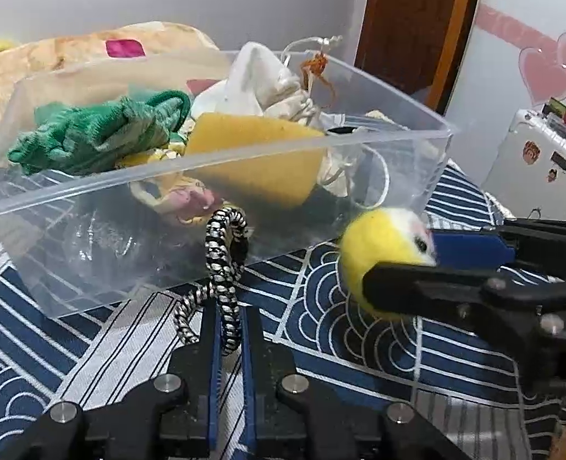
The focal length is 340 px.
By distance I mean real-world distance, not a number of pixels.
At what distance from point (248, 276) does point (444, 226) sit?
0.162 meters

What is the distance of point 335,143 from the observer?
0.141 metres

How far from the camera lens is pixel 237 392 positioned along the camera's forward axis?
0.420 feet

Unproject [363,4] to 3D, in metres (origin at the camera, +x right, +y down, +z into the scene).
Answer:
(0.598, -1.491, 1.861)

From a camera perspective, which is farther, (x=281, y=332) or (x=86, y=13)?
(x=86, y=13)

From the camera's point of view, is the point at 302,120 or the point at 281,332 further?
the point at 302,120

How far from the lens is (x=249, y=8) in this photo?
1.505 meters

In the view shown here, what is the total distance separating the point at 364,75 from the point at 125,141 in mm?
197

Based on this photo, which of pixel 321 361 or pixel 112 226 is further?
pixel 321 361

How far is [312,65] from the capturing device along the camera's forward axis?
7.36 inches

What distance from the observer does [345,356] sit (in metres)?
0.150

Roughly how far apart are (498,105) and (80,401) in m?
1.390

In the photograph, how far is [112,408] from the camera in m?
0.066

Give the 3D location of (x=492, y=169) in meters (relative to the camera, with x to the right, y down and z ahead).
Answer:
(0.567, -0.158, 0.773)

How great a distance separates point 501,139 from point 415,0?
112.8 cm

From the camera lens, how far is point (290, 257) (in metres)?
0.189

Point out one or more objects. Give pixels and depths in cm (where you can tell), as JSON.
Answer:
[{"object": "yellow sponge", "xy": [260, 152], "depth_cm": 12.4}, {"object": "black-and-white braided cord", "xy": [227, 257]}, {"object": "clear plastic box", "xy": [343, 141]}]

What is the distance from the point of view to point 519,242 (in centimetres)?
13.2
